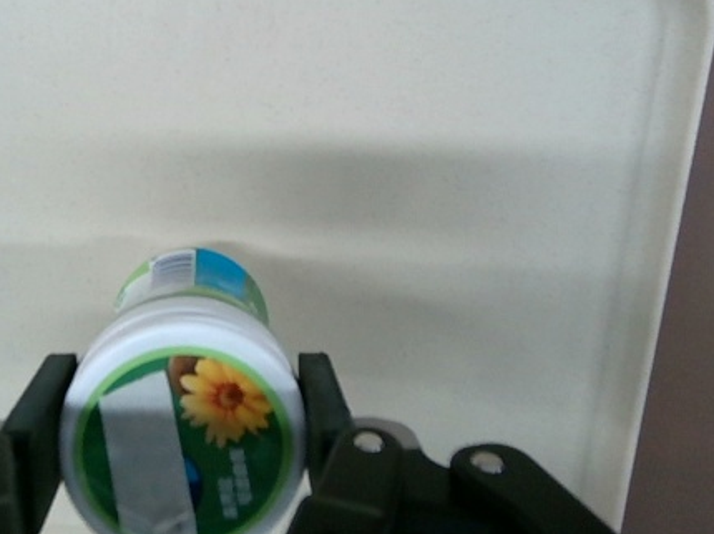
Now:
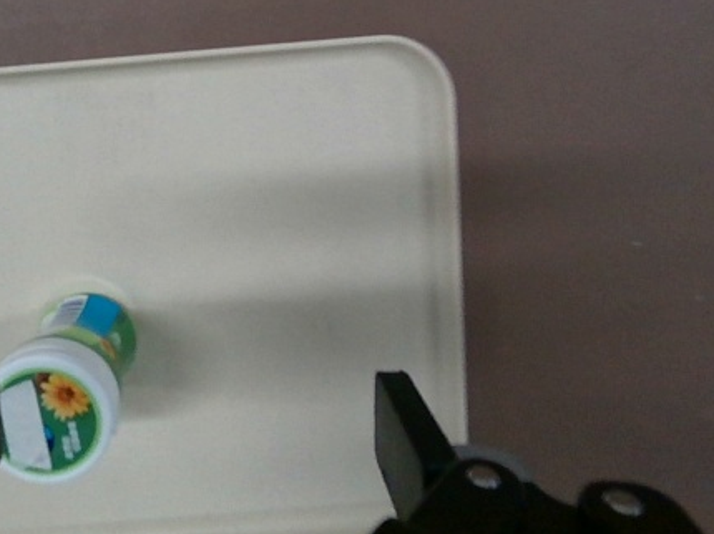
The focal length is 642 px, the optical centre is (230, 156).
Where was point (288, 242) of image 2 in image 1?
[441, 202]
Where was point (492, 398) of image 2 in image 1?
[661, 440]
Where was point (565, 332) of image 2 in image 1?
out of view
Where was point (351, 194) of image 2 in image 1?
[537, 149]
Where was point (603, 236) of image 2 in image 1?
out of view
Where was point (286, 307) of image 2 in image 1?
[422, 287]
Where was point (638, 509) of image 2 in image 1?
on the gripper
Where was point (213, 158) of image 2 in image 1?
[362, 71]
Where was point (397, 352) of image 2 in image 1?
[554, 365]
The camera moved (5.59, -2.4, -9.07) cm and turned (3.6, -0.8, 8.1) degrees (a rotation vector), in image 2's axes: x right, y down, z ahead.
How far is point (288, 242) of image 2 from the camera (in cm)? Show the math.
Match in image 1: (441, 202)
Lens distortion: small
Corrected for the turn = (441, 202) rotated by (-3.6, 0.8, -8.1) degrees = (459, 212)
Disparity in x = 459 - 288 = 171 px
Pixels from centre = 459 - 230 = 229 px
Depth = (focal length * move right - pixels from centre * move ahead) / disparity = (642 * 5.59 - 229 * (-9.07)) / 171 = (3588.78 - (-2077.03)) / 171 = 5665.81 / 171 = 33.1 cm
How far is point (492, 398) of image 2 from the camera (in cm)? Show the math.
Match in image 1: (661, 440)
Lens distortion: small
Corrected for the turn = (661, 440) rotated by (-3.6, 0.8, -8.1) degrees = (726, 425)
Disparity in x = 726 - 492 = 234 px
Pixels from centre = 726 - 230 = 496 px
Depth = (focal length * move right - pixels from centre * move ahead) / disparity = (642 * 5.59 - 496 * (-9.07)) / 234 = (3588.78 - (-4498.72)) / 234 = 8087.5 / 234 = 34.6 cm
